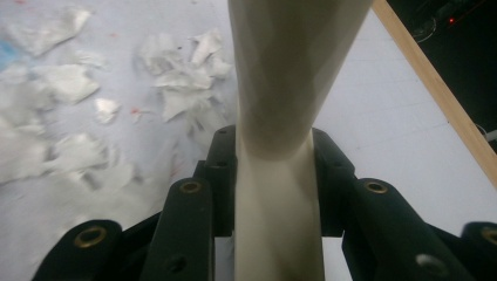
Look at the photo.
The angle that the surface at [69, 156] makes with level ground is 2 deg.
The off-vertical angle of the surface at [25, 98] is 87 deg.
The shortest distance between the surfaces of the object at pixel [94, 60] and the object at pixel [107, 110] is 2.2 cm.
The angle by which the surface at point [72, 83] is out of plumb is 87 deg.
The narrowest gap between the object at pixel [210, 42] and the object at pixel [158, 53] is 0.8 cm.
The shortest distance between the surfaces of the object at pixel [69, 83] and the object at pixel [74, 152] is 2.1 cm.
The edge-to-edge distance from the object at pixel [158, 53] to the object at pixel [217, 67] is 1.9 cm.
